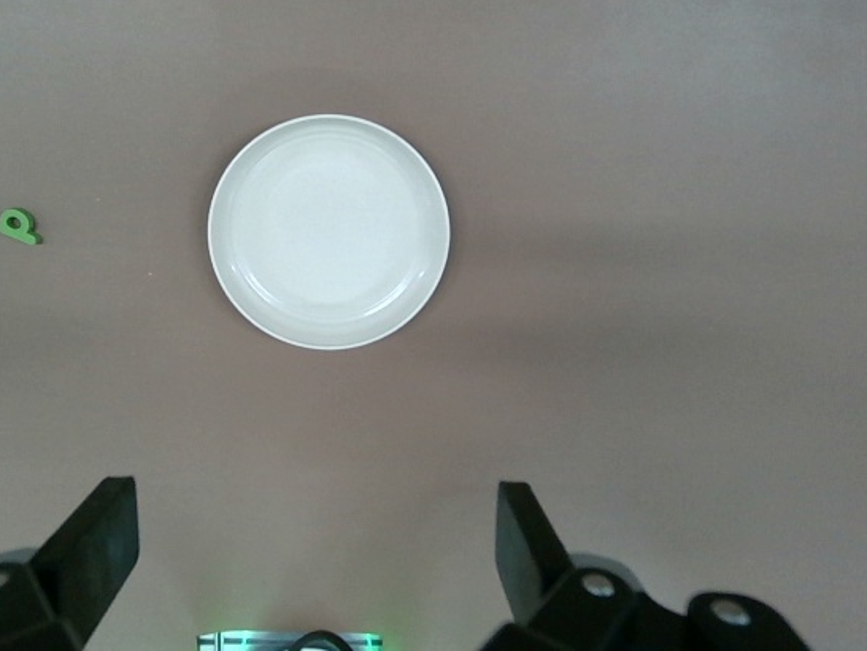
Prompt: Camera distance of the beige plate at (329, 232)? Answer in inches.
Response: around 20.6 in

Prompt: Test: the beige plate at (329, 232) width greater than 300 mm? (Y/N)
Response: N

